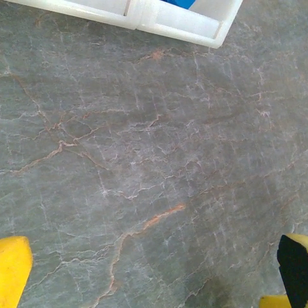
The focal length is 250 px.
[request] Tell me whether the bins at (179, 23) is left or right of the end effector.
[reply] right
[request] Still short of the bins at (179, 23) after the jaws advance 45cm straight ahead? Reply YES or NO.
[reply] NO
